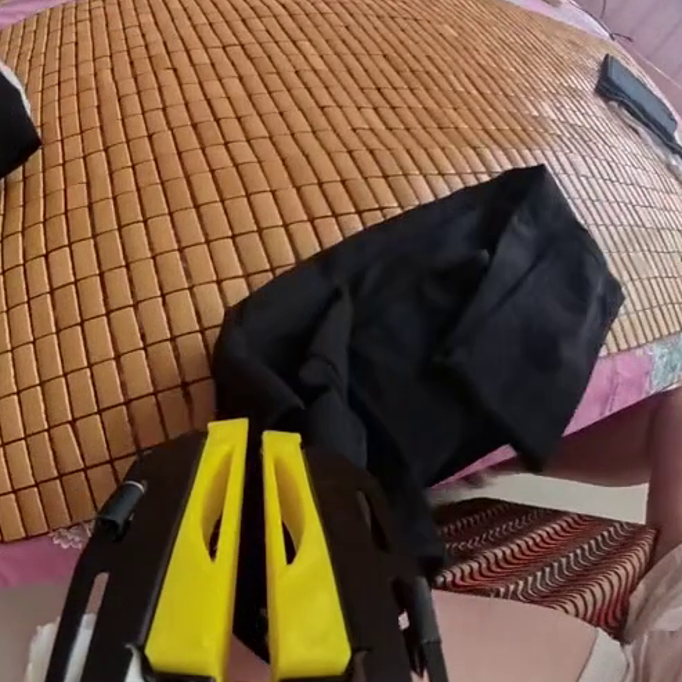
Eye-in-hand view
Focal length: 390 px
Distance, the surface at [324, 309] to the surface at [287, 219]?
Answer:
10.1 cm
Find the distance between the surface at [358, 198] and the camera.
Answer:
38.2 cm
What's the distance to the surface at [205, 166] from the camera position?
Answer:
35.2 cm
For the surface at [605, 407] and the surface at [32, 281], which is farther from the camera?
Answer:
the surface at [605, 407]
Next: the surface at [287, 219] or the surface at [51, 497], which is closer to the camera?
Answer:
the surface at [51, 497]
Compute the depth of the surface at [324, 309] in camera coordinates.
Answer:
31.2 cm
